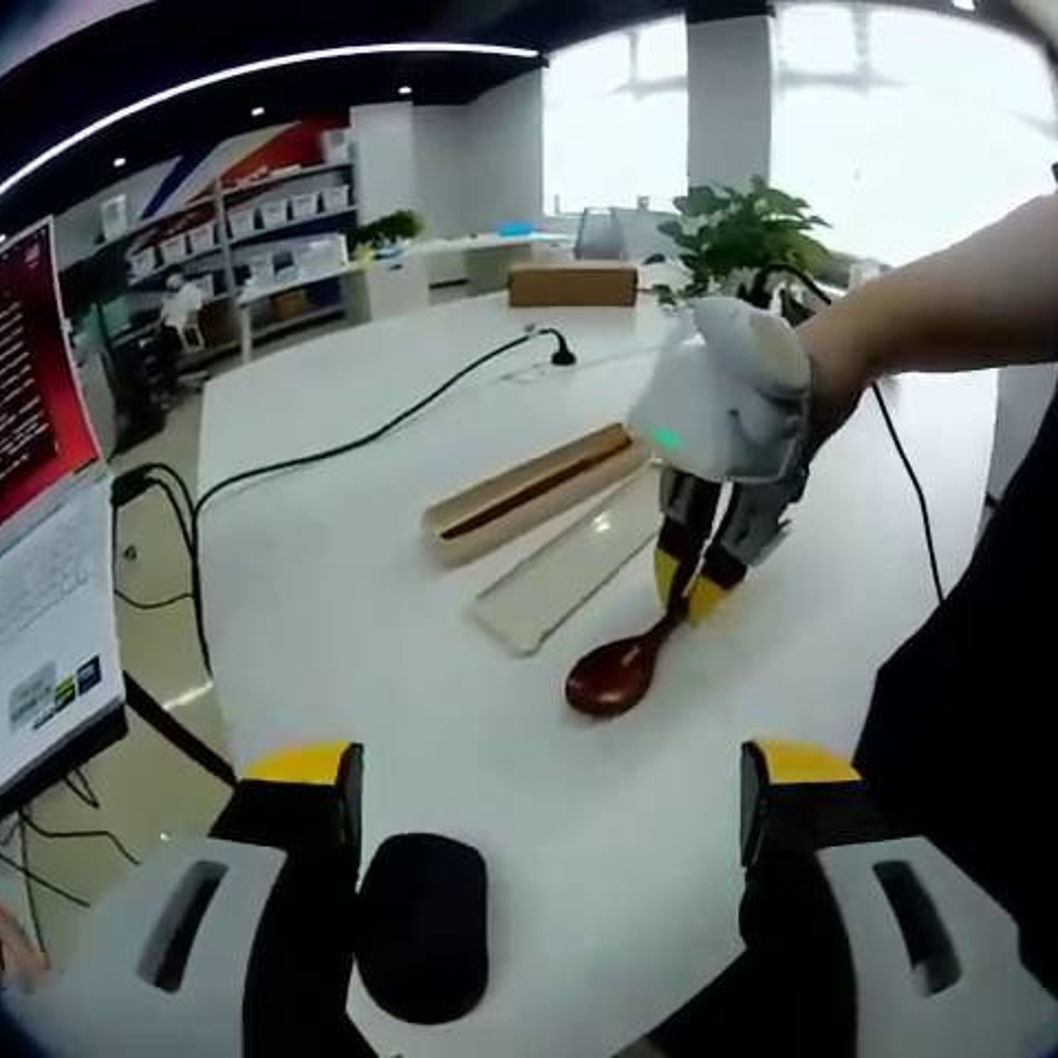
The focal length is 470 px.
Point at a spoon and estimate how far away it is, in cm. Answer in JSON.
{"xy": [611, 677], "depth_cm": 24.8}
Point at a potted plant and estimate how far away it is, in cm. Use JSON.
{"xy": [732, 232], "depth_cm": 81.3}
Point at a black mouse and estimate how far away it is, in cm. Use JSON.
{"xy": [439, 869], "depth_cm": 15.8}
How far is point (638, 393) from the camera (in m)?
0.57
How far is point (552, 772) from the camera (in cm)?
22.0
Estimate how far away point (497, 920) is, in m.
0.16
